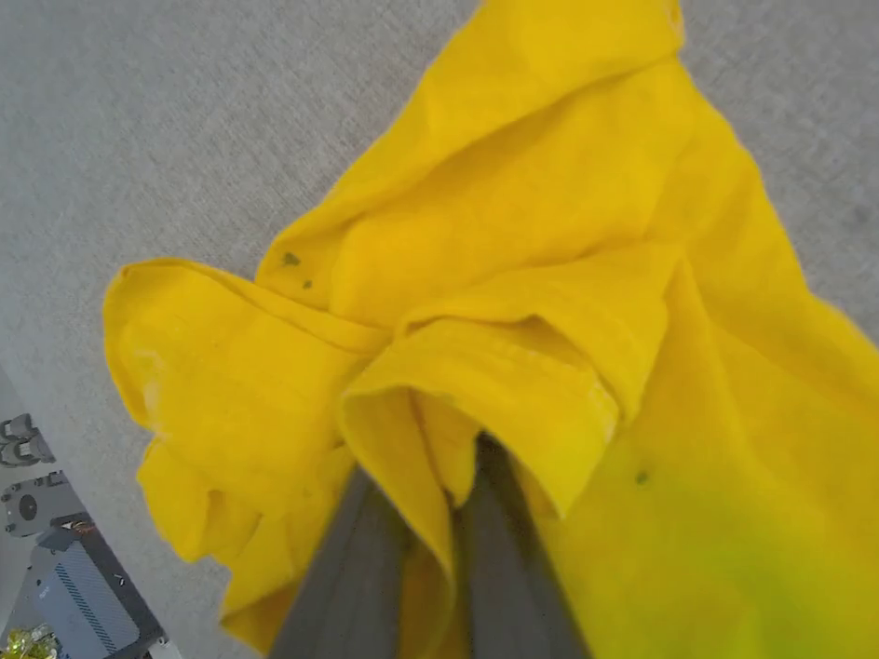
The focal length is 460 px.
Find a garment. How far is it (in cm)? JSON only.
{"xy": [563, 232], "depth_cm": 10.0}
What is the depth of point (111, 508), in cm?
15.8
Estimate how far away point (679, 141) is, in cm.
9.2
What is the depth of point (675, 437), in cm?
9.0
